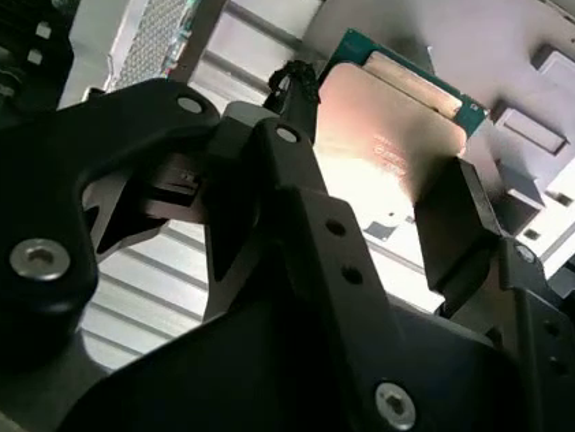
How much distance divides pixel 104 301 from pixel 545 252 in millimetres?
400

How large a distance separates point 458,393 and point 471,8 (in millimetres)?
320

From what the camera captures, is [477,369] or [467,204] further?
[467,204]

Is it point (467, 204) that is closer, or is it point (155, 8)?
point (467, 204)

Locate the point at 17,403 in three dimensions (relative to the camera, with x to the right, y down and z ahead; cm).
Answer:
(-3.0, 2.1, 6.5)

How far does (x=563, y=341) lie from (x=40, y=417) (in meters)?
0.079

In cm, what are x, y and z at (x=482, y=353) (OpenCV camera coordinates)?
(3.2, 2.3, 8.8)

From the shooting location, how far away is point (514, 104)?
14.52 inches

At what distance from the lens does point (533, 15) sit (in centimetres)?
33.4

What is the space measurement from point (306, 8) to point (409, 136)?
24.2 centimetres

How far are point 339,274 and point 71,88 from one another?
0.200 meters

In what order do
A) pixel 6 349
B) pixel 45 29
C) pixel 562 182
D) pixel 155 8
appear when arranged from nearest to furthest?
pixel 6 349, pixel 155 8, pixel 45 29, pixel 562 182

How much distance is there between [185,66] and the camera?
371 mm

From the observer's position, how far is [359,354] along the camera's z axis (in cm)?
6.9

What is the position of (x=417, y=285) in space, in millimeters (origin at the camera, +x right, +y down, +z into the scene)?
(116, 61, 480)

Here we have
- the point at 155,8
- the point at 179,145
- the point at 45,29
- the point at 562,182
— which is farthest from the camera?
the point at 562,182

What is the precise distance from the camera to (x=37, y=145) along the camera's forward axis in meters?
0.086

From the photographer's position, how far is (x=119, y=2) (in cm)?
20.1

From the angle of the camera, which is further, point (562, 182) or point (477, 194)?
point (562, 182)

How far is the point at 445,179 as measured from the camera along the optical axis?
5.91 inches

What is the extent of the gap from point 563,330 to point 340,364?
4.9cm

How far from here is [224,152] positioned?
0.358 feet

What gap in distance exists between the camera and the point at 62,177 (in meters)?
0.082
